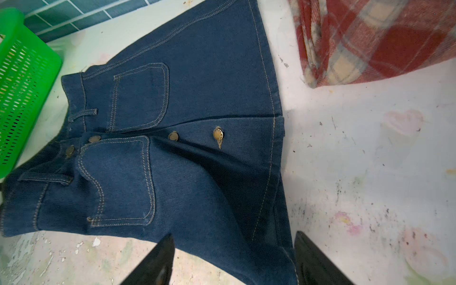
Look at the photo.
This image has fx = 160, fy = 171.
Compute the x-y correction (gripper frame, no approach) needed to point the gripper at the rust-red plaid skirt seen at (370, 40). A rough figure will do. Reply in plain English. I'd say 18 cm to the right and 11 cm up.
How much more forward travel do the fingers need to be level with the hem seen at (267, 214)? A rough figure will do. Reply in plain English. 8 cm ahead.
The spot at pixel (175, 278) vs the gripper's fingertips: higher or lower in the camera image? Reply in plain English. In the camera image, the spot at pixel (175, 278) appears lower than the gripper's fingertips.
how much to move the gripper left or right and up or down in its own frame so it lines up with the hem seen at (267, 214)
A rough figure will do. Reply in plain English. The sideways and vertical offset from the gripper's axis to the hem seen at (267, 214) is 5 cm to the right and 7 cm down.
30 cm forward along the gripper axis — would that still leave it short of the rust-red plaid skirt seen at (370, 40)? No
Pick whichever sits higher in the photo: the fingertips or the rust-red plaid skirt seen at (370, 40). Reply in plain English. The rust-red plaid skirt seen at (370, 40) is higher in the photo.
